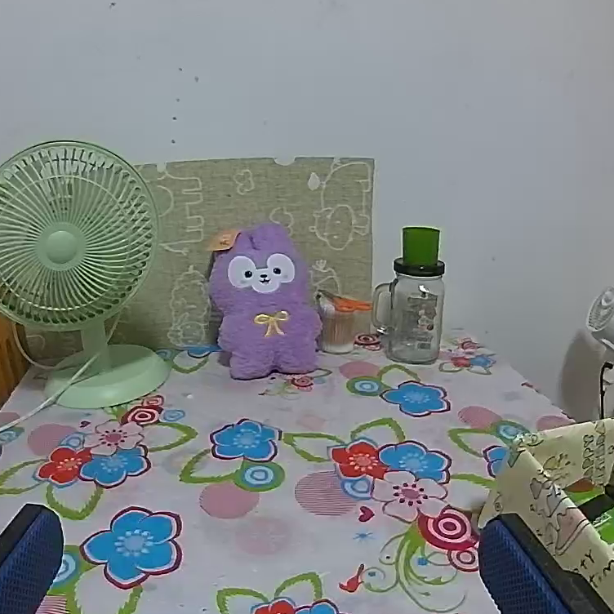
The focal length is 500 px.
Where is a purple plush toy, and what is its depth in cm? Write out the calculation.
Location: (260, 279)
Endpoints: (220, 309), (308, 294)
Span in pixels = sqrt((308 - 220)^2 + (309 - 294)^2) = 89 px
Real span: about 12.1 cm
Distance = focal length * real span / span in pixels = 500 * 12.1 / 89 = 68.0 cm
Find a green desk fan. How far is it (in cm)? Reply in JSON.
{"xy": [64, 220], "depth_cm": 47.7}
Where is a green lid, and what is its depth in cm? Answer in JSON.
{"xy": [418, 238], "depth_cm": 63.6}
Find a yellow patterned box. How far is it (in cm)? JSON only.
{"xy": [554, 518], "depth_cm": 26.3}
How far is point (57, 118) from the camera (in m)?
0.62
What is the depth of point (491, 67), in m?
0.67
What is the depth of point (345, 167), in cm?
71.6
